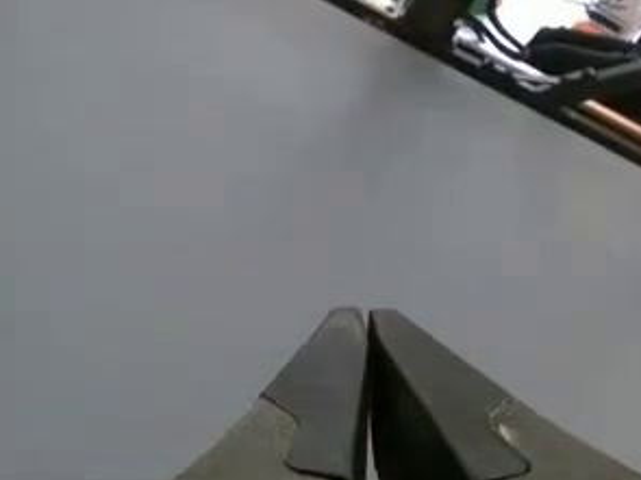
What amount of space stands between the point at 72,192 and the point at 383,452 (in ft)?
0.905

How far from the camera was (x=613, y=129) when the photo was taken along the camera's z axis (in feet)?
2.421

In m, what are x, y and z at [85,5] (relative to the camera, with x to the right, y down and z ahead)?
(-0.165, -0.165, 0.484)

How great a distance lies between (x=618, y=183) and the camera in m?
0.675

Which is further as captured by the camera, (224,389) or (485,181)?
(485,181)

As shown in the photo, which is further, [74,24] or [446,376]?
[74,24]

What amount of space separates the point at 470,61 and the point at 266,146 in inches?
13.40

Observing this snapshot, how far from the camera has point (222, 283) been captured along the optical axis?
330mm

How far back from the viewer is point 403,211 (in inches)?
18.02

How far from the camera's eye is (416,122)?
57.8 cm

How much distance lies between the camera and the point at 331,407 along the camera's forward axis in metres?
0.073

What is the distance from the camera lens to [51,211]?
1.032 ft

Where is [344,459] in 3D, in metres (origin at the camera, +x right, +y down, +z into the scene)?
(0.002, 0.019, 0.063)

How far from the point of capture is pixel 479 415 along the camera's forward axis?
71 millimetres

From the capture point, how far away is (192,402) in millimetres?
270

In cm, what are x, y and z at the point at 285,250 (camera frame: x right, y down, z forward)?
(-1.9, 0.6, 37.2)

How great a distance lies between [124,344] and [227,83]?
25.9 centimetres

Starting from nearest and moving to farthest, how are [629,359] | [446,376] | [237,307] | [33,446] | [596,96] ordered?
1. [446,376]
2. [33,446]
3. [237,307]
4. [629,359]
5. [596,96]

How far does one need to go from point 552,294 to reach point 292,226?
186 millimetres

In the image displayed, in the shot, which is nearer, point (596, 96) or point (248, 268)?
point (248, 268)

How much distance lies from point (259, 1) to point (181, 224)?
1.185 feet

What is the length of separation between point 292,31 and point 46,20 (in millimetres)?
231

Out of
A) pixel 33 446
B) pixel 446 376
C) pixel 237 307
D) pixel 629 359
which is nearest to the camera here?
pixel 446 376
